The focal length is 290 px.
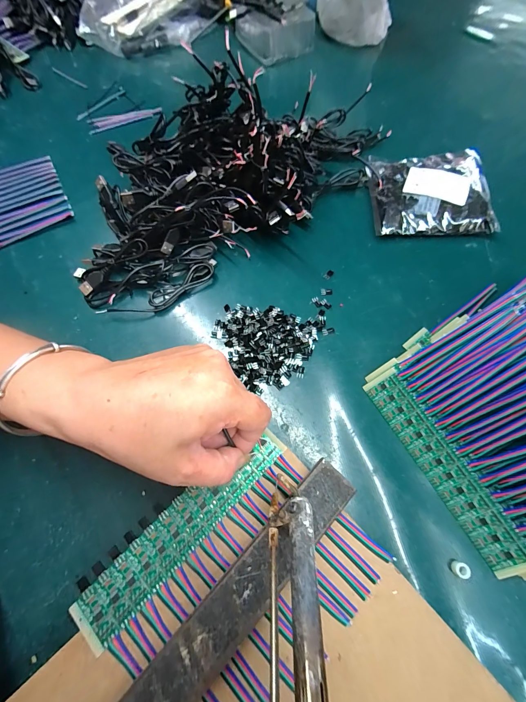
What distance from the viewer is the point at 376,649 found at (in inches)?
6.87

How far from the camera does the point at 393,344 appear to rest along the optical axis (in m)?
0.292

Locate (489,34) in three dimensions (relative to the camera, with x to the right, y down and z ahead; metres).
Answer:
(0.391, -0.546, 0.509)

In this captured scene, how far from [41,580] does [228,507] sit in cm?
15.5

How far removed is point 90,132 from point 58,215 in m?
0.178

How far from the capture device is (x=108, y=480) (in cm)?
25.0

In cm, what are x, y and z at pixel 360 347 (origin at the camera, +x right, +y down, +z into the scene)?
(9.7, -0.3, 29.3)

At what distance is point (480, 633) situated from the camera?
202mm

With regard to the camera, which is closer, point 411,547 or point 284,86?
point 411,547

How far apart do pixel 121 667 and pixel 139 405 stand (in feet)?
0.524

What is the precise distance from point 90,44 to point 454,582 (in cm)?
90.9

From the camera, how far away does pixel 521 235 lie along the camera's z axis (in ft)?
1.123

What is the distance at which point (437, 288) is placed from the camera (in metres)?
0.316

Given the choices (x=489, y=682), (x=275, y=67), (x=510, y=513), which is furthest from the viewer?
(x=275, y=67)

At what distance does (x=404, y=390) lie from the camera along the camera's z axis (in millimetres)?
255

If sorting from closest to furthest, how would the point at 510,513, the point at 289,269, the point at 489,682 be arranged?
the point at 489,682
the point at 510,513
the point at 289,269

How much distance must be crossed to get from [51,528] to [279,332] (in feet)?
0.826

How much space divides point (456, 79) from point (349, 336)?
0.490 meters

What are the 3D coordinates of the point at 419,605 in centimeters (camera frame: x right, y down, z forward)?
(9.7, 15.7, 18.2)

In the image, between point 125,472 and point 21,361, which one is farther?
point 125,472

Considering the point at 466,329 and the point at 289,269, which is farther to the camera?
the point at 289,269

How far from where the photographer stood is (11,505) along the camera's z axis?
0.242m

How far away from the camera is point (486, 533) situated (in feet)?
0.720
